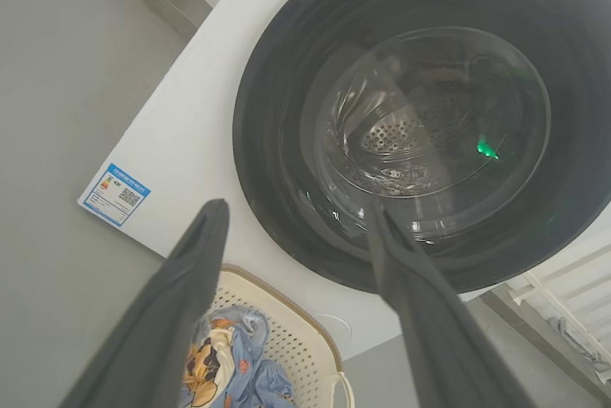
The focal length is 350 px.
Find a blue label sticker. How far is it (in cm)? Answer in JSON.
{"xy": [117, 195], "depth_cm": 52.9}
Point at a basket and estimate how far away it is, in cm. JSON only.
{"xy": [301, 348], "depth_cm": 60.1}
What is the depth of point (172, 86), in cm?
43.0
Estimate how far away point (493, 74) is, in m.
0.418
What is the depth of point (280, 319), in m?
0.590
